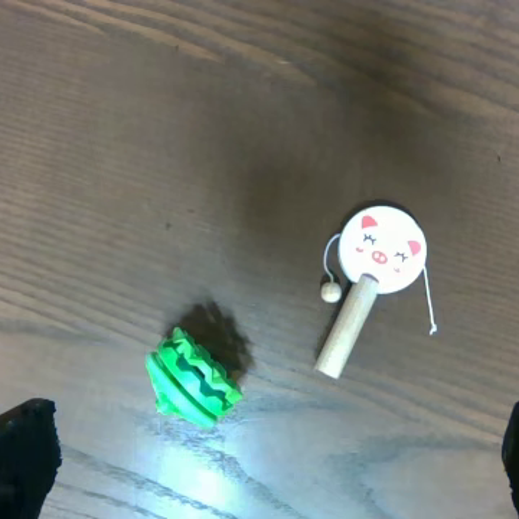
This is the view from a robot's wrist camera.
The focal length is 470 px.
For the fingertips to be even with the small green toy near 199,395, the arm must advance 0.103 m.
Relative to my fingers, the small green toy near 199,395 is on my left.
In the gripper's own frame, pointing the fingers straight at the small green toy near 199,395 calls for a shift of 0.036 m to the left and 0.086 m down.
